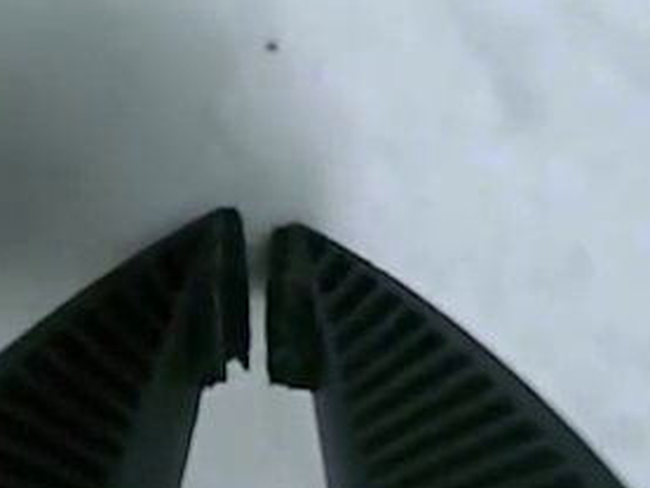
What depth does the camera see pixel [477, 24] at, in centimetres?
11
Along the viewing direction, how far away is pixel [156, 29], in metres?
0.11
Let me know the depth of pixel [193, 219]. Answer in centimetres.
12
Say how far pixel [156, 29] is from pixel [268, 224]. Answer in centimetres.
3
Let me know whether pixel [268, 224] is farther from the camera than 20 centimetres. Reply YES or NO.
NO
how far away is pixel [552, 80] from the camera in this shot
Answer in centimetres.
11
